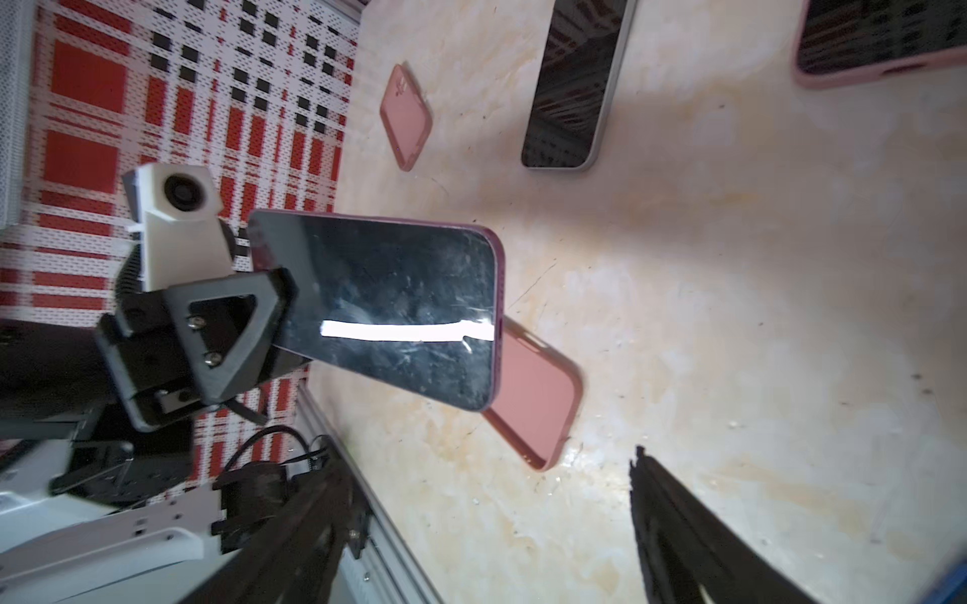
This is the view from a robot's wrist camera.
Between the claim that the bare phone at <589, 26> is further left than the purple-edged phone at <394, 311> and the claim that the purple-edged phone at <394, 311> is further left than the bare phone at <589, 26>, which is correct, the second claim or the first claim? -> The second claim
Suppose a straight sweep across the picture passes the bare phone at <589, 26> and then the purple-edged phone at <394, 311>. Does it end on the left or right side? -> Left
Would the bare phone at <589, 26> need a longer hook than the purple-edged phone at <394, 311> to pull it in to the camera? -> Yes
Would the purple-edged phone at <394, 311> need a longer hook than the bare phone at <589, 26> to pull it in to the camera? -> No
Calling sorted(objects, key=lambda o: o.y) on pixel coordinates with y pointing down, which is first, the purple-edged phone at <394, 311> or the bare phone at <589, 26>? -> The bare phone
